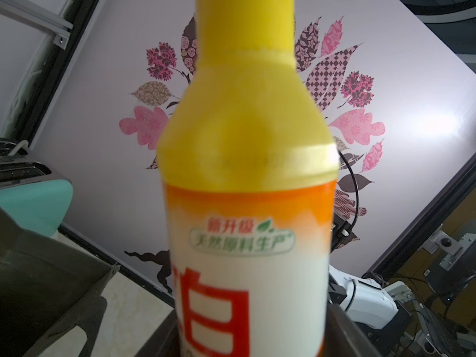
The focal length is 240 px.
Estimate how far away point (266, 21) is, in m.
0.061
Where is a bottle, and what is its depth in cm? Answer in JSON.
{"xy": [247, 155], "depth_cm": 5.5}
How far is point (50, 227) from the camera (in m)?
0.544
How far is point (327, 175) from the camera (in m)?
0.064
